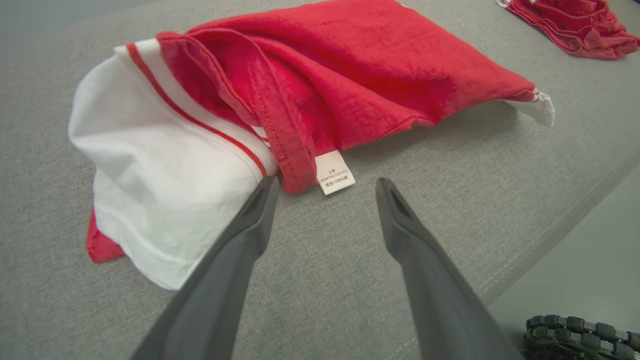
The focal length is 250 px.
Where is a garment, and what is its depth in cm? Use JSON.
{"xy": [285, 73], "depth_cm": 16.5}
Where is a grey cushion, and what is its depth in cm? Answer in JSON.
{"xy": [501, 178], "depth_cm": 21.6}
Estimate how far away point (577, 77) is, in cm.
29.5
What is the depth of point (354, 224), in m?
0.179
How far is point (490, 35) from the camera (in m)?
0.311
